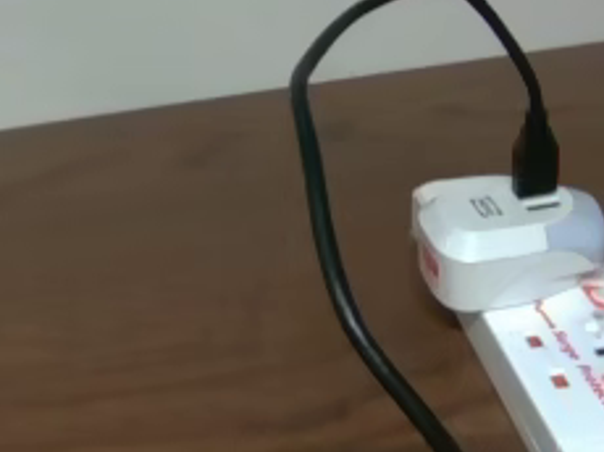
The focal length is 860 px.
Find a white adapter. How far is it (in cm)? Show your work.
Position in the image: (505, 248)
Endpoints: (509, 180), (509, 303)
Size in pixels = 303 - 180 = 123 px
Actual size ≈ 5.1 cm
Distance = focal length × actual size / size in pixels = 860 × 5.1 / 123 = 35.7 cm
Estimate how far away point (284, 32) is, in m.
0.60
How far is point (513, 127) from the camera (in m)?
0.52
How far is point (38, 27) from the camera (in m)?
0.59
